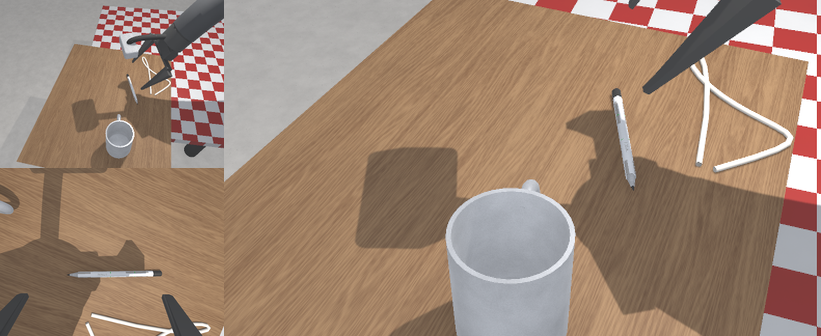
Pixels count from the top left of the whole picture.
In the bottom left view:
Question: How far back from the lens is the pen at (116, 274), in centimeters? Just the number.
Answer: 22.0

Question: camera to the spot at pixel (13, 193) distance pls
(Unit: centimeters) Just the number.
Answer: 20.8

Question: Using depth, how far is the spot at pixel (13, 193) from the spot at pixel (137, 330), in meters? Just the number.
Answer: 0.267

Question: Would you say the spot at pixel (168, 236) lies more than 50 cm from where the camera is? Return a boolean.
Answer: false

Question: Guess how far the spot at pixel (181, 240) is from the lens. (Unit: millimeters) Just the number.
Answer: 239

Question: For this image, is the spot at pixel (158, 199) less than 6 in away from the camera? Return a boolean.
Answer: false

